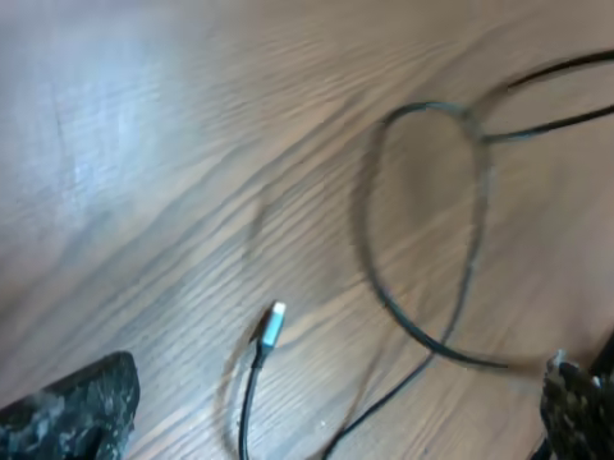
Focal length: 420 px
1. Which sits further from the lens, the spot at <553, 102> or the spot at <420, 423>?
The spot at <553, 102> is deeper.
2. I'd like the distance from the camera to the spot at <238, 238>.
0.260 meters, roughly.
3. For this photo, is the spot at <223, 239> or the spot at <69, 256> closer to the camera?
The spot at <69, 256>, I think.
